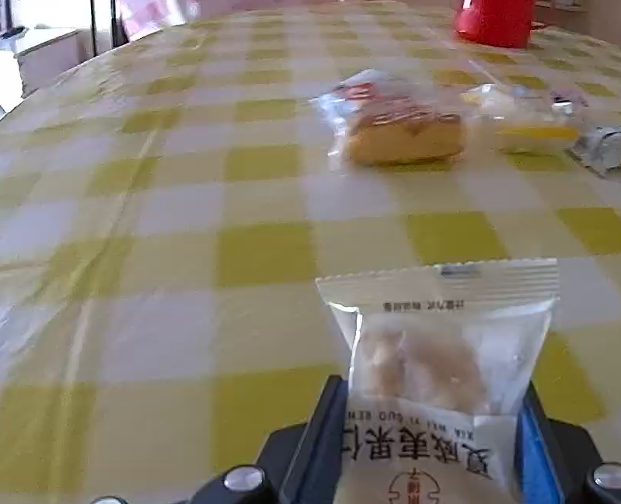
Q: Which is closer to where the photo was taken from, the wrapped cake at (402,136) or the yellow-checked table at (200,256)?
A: yellow-checked table
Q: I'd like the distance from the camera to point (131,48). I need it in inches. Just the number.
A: 27.8
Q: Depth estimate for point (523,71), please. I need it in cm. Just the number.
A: 60.1
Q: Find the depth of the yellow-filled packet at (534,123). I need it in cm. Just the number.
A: 34.9
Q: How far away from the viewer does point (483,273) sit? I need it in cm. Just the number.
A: 11.8
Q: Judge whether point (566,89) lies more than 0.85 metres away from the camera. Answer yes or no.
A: no
